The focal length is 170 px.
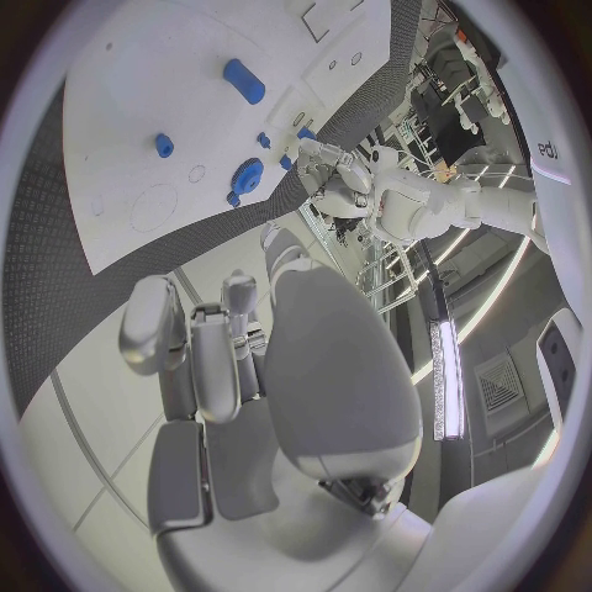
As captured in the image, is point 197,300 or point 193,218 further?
point 197,300

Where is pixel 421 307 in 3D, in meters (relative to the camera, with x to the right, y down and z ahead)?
(2.202, 0.153, 2.279)

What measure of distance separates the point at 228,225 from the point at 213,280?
0.792 m

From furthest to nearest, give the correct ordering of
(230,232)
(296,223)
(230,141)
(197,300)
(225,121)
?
(296,223)
(197,300)
(230,232)
(230,141)
(225,121)

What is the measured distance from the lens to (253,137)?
0.628 feet

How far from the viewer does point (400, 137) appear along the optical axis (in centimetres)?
205.4

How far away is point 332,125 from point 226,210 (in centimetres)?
28.9

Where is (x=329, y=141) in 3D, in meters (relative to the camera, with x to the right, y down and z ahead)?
(0.108, -0.338, 0.370)

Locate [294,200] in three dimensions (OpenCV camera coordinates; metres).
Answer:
(0.017, -0.310, 0.628)

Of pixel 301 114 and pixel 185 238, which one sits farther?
pixel 185 238

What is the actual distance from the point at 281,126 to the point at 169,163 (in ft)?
0.537

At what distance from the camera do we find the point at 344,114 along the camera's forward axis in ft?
0.932

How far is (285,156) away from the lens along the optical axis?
0.954 ft

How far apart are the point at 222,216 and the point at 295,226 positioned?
42.38 inches

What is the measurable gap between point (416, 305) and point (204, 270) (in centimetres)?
305.6

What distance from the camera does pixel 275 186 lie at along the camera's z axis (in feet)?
1.291

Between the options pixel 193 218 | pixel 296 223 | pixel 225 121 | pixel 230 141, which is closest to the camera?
pixel 225 121

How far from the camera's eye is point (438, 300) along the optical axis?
1.775 feet

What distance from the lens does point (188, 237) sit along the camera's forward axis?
0.274m

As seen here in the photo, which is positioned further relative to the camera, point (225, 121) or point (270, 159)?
point (270, 159)

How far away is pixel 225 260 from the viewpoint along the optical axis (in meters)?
1.160

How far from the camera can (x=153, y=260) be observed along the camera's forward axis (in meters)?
0.228

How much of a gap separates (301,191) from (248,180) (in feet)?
1.347
